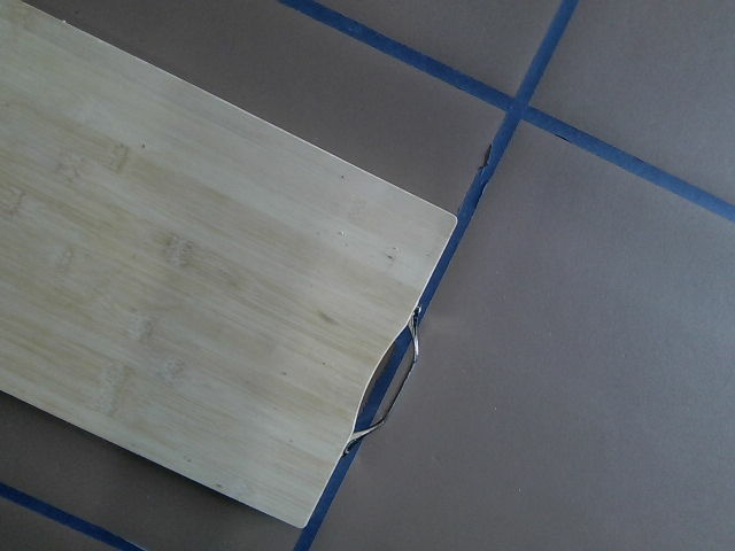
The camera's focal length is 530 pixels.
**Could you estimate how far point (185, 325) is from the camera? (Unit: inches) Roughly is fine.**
About 14 in.

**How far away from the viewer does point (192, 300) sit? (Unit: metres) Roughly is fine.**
Approximately 0.36 m.

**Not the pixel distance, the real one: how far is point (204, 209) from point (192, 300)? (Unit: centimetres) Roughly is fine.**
Just about 6 cm.

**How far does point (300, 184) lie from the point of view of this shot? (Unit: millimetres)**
Estimated at 355 mm.

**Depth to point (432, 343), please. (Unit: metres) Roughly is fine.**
Approximately 0.37 m.

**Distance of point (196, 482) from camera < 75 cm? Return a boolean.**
True

